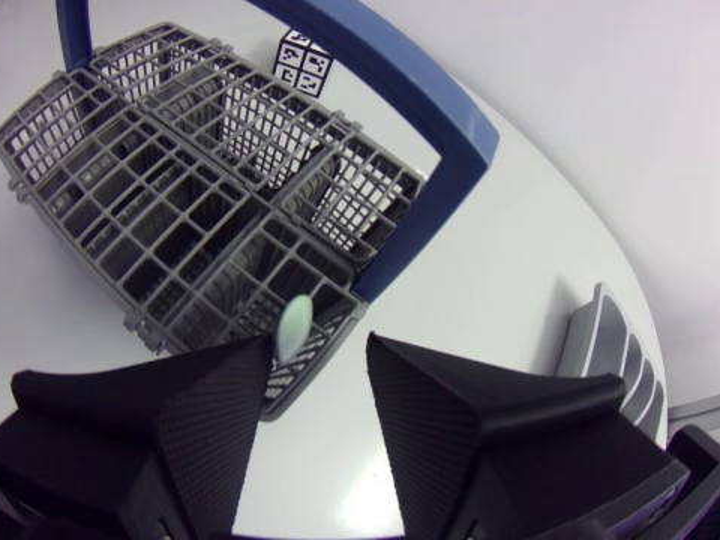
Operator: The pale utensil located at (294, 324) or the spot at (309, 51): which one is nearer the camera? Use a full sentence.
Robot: Of the pale utensil located at (294, 324) and the spot at (309, 51), the one in front from the camera's view is the pale utensil located at (294, 324).
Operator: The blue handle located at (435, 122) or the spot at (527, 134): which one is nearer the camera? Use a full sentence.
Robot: Of the blue handle located at (435, 122) and the spot at (527, 134), the one in front from the camera's view is the blue handle located at (435, 122).
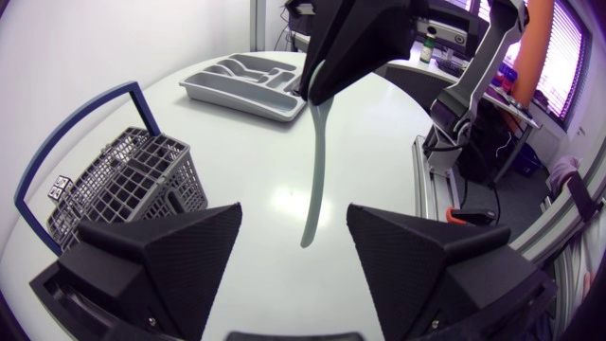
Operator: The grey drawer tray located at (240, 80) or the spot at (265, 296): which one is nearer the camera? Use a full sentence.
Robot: Of the grey drawer tray located at (240, 80) and the spot at (265, 296), the one in front from the camera's view is the spot at (265, 296).
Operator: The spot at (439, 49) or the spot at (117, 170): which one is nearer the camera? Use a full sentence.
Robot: Of the spot at (439, 49) and the spot at (117, 170), the one in front from the camera's view is the spot at (117, 170).
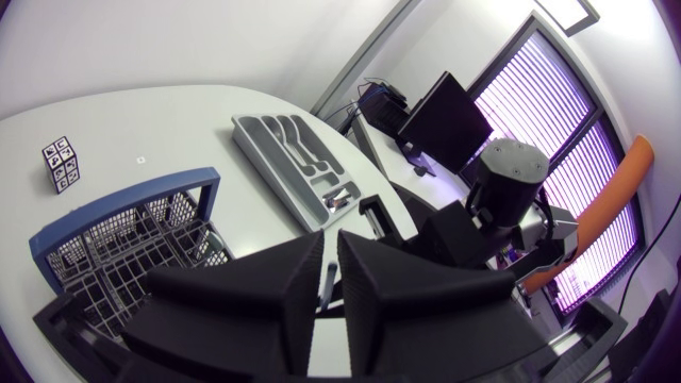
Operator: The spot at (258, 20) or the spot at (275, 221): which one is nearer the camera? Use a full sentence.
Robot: Of the spot at (258, 20) and the spot at (275, 221), the one in front from the camera's view is the spot at (275, 221).
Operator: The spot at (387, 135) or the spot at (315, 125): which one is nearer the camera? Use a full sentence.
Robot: Of the spot at (387, 135) and the spot at (315, 125), the one in front from the camera's view is the spot at (315, 125).
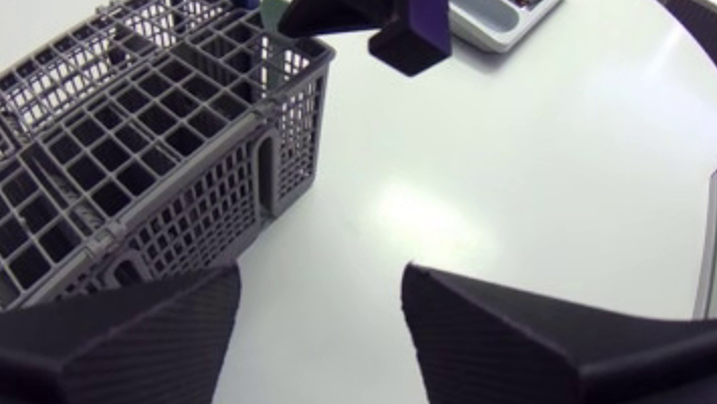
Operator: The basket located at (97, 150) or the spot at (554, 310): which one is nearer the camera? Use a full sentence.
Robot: Of the basket located at (97, 150) and the spot at (554, 310), the one in front from the camera's view is the spot at (554, 310).
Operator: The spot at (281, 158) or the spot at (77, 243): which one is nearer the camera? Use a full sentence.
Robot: Of the spot at (281, 158) and the spot at (77, 243), the one in front from the camera's view is the spot at (77, 243).
